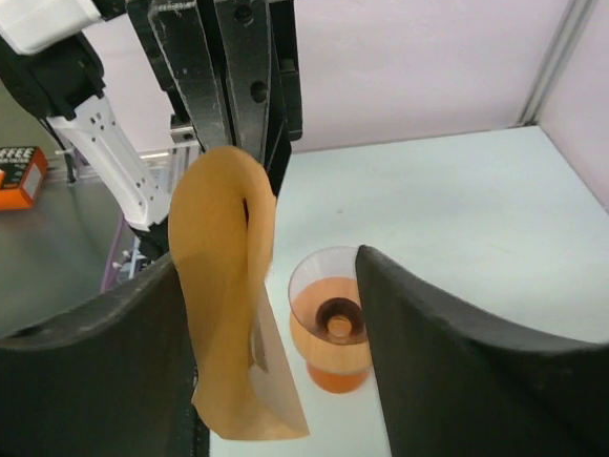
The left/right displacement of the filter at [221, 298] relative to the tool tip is 1.7 cm left.
